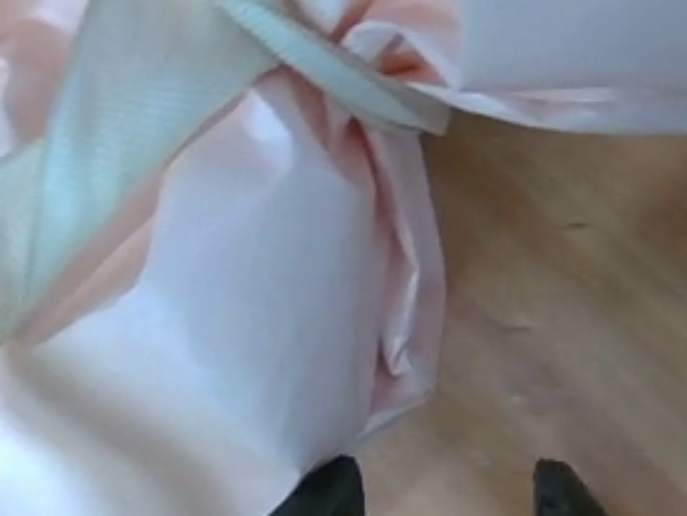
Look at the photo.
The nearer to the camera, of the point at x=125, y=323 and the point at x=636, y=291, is the point at x=125, y=323.
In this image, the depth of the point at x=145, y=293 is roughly 115 mm.
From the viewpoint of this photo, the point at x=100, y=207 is 118 mm away.
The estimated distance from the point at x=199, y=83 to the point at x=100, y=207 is 17 mm.
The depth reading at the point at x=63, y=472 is 122 mm.
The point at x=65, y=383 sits 120 mm from the camera.
